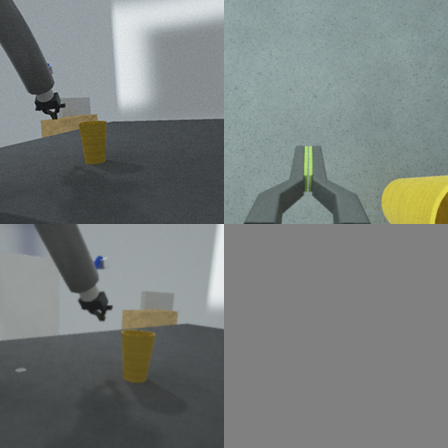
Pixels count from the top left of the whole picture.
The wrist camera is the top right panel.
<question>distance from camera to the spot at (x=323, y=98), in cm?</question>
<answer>about 27.3 cm</answer>
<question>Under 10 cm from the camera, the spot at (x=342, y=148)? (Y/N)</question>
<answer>N</answer>
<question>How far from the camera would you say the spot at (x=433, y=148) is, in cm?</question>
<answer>about 28.3 cm</answer>
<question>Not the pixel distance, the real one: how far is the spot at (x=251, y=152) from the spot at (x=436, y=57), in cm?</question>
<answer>about 27.9 cm</answer>
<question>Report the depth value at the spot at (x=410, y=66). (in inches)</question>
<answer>about 12.0 in</answer>
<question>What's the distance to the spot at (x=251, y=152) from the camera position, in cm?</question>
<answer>about 24.3 cm</answer>
